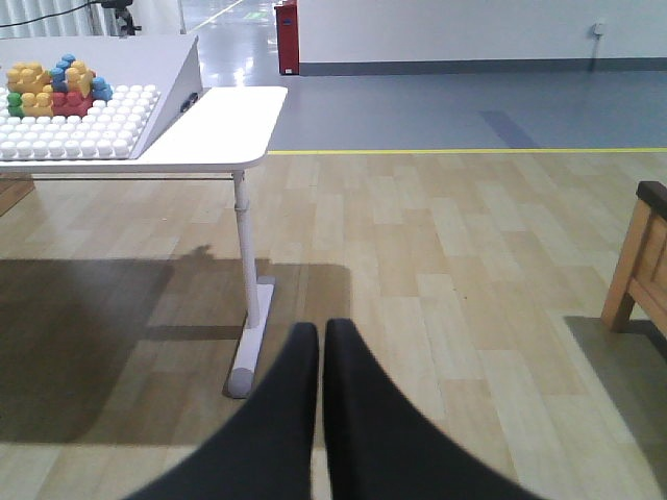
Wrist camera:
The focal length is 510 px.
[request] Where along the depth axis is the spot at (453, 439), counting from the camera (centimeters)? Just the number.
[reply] 117.6
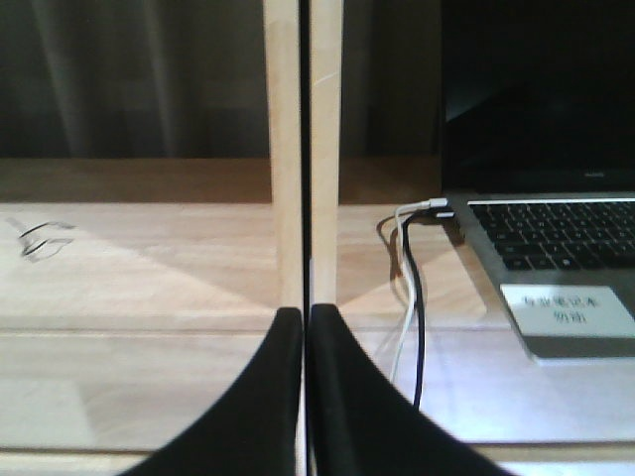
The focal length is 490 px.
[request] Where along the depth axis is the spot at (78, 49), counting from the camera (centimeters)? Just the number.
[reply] 64.8
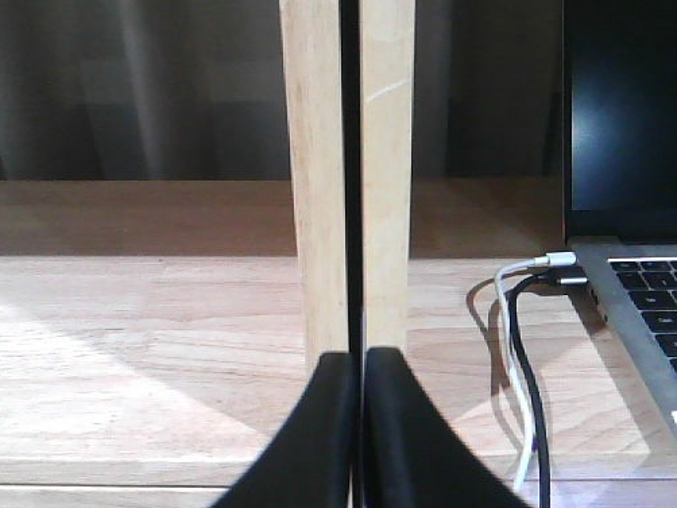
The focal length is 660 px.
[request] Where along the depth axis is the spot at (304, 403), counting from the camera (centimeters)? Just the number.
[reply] 9.6
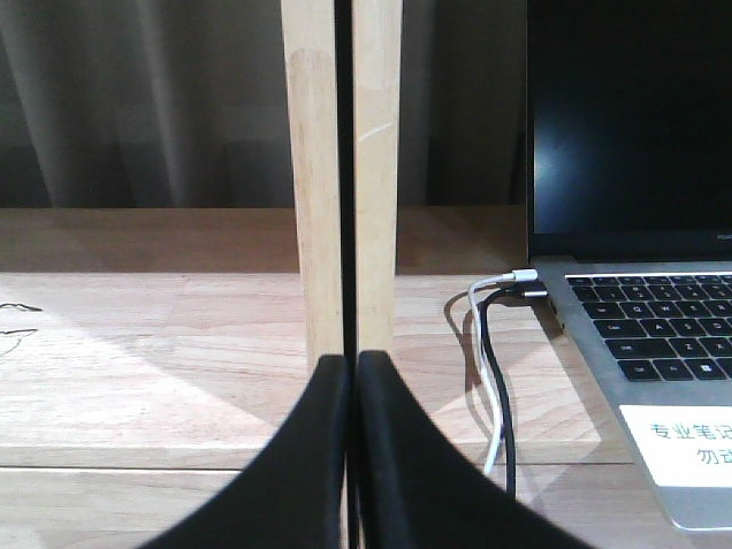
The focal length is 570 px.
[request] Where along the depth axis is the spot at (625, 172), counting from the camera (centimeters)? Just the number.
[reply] 43.9
